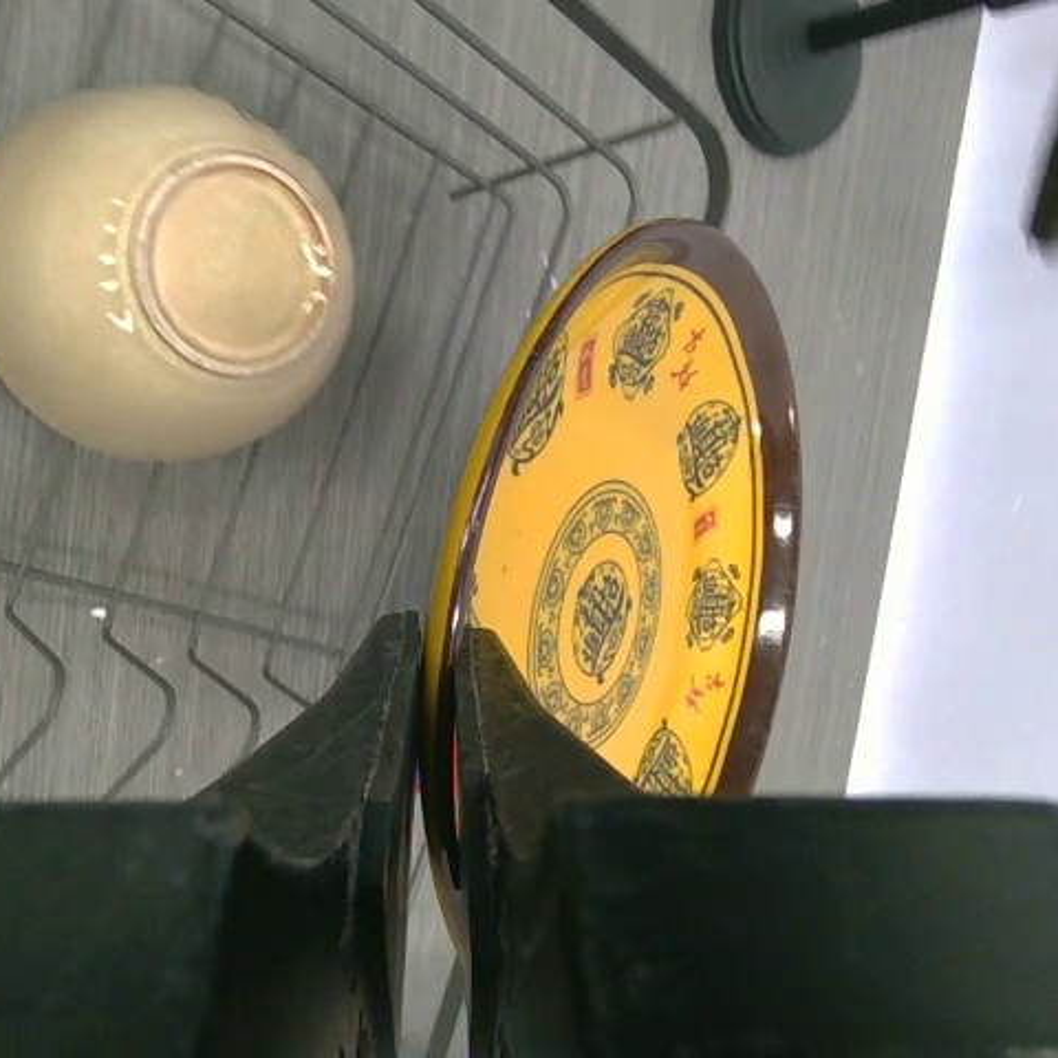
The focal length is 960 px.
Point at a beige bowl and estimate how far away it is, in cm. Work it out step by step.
Location: (157, 285)
Edges: (147, 88), (167, 458)
Apparent span = √((167 − 147)² + (458 − 88)²) = 371 px
Real span ≈ 9.9 cm
Distance = focal length × real span / apparent span = 960 × 9.9 / 371 = 25.6 cm
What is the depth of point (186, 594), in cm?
35.1
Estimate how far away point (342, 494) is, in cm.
38.3
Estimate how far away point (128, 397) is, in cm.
25.6
